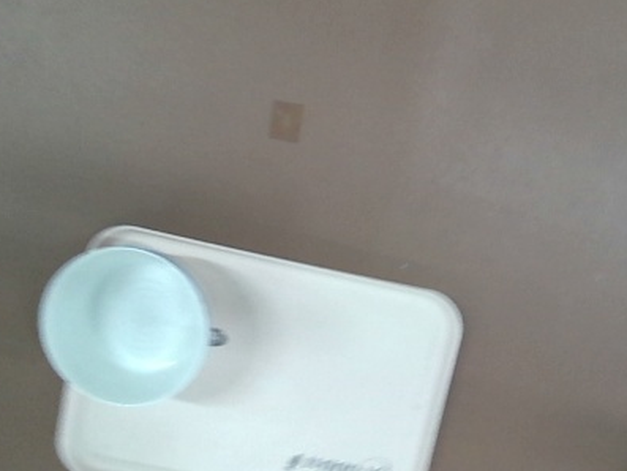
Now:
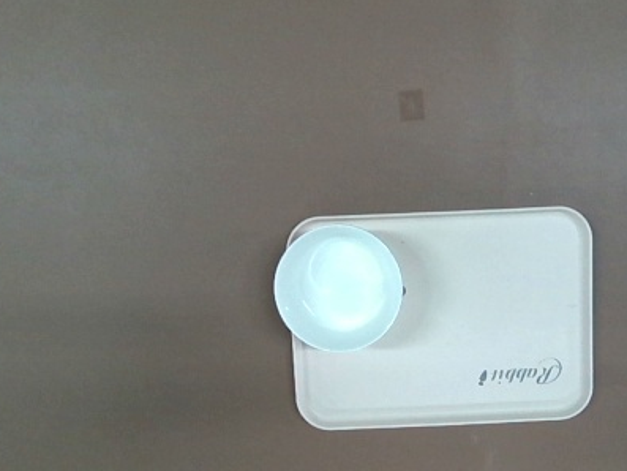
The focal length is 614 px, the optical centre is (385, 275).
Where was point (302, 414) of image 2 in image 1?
[59, 454]
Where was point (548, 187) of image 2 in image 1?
[426, 263]
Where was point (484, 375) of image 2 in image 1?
[295, 459]
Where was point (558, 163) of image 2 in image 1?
[444, 239]
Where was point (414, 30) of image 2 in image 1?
[311, 31]
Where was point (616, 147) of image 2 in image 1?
[516, 239]
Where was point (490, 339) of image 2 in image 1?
[313, 420]
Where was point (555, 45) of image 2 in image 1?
[476, 98]
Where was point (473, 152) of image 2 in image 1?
[346, 198]
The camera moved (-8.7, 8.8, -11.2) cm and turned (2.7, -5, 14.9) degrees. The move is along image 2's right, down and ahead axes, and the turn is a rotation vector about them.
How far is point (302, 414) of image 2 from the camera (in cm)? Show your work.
In image 1: (59, 454)
Lens distortion: small
Corrected for the turn = (59, 454) rotated by (-2.7, 5, -14.9) degrees = (178, 548)
Parallax in y = 548 - 414 = 134 px
Pixels from centre = 548 - 275 = 273 px
Depth = (focal length * move down - pixels from centre * move ahead) / parallax = (614 * 8.8 - 273 * (-11.2)) / 134 = (5403.2 - (-3057.6)) / 134 = 8460.8 / 134 = 63.1 cm
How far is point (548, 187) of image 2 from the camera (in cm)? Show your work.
In image 1: (426, 263)
Lens distortion: small
Corrected for the turn = (426, 263) rotated by (-2.7, 5, -14.9) degrees = (479, 274)
Parallax in y = 274 - 187 = 87 px
Pixels from centre = 274 - 275 = -1 px
Depth = (focal length * move down - pixels from centre * move ahead) / parallax = (614 * 8.8 - (-1) * (-11.2)) / 87 = (5403.2 - 11.2) / 87 = 5392 / 87 = 62.0 cm
